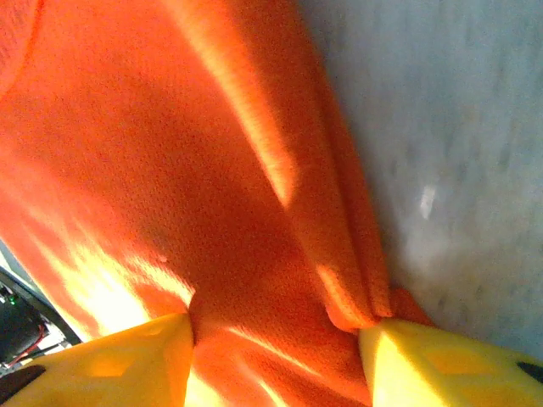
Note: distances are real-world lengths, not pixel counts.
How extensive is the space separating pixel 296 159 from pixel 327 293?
3.5cm

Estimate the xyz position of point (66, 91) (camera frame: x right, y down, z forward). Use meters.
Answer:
(-0.064, -0.036, 0.103)

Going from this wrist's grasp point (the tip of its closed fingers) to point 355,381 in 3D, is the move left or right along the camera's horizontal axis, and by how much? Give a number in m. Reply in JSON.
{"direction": "right", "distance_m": 0.021}

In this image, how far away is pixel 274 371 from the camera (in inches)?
3.94

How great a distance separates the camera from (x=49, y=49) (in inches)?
3.88

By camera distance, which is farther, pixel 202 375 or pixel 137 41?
pixel 202 375

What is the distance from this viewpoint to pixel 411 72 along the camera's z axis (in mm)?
55

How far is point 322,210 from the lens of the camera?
0.246 ft

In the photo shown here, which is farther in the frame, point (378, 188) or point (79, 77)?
point (79, 77)

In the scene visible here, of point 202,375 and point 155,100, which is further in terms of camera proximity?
point 202,375

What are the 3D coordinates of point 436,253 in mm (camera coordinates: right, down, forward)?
(35, 10, 70)

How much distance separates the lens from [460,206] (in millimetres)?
62

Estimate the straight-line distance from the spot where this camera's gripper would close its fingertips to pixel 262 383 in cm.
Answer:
2.6

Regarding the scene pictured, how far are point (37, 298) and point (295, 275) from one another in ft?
1.51

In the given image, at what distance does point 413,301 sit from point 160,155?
0.07 m

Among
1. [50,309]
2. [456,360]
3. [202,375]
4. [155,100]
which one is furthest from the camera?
[50,309]

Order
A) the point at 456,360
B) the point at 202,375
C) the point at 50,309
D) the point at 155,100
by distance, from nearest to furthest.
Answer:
the point at 456,360 → the point at 155,100 → the point at 202,375 → the point at 50,309

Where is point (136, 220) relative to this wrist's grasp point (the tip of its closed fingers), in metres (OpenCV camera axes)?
(-0.044, -0.031, 0.010)

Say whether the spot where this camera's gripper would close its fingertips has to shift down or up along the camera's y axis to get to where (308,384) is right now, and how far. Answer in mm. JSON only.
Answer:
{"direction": "down", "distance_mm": 18}

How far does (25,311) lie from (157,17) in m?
0.47

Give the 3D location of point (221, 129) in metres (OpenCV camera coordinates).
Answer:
(-0.012, -0.019, 0.081)

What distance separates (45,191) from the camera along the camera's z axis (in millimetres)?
130

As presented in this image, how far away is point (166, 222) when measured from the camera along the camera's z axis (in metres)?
0.10

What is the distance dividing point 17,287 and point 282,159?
0.50m

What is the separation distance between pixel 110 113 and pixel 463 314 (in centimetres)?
10.6

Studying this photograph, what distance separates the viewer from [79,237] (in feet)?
0.43

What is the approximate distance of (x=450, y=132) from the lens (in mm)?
56
